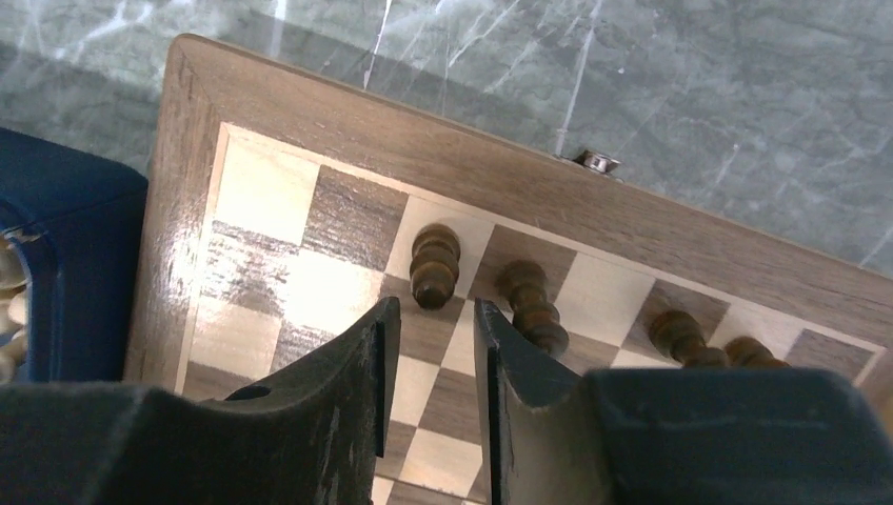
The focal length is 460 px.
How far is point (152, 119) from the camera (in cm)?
17.0
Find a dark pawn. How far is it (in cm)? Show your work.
Location: (435, 246)
Opposite edges: (411, 265), (458, 268)
Span in pixels = sqrt((458 - 411)**2 + (268 - 265)**2) = 47 px
Real span ~ 1.5 cm
Depth = focal length * real span / span in pixels = 460 * 1.5 / 47 = 14.7 cm
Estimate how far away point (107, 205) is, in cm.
15.3
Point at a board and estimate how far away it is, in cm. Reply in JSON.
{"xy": [296, 197], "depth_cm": 15.4}
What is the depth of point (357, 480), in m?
0.089
